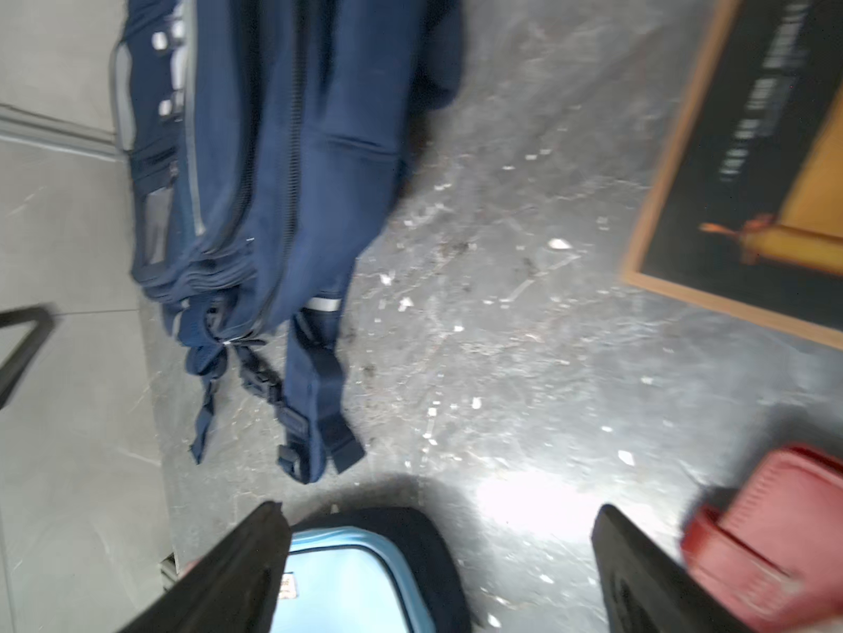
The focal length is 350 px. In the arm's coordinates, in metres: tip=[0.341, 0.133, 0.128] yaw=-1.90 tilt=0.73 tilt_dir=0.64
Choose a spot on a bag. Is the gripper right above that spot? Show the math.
Bag: pixel (283, 164)
Going straight down, the gripper lands at: (567, 400)
Gap right in the image ≈ -0.131 m
Gap up in the image ≈ 0.120 m
Image right, in the arm's axes = (cos(yaw), sin(yaw)) = (cos(-1.90), sin(-1.90)) = (-0.323, -0.946)
Image up, in the arm's axes = (-sin(yaw), cos(yaw)) = (0.946, -0.323)
Move = gap right × image right + gap up × image up = -0.131 × (-0.323, -0.946) + 0.120 × (0.946, -0.323) = (0.156, 0.085) m
New position = tip + move = (0.341, 0.133) + (0.156, 0.085) = (0.497, 0.218) m
Distance to move = √(0.156² + 0.085²) = 0.178 m
Lined up (within 0.02 m)? 0.178 ≥ 0.02, so no
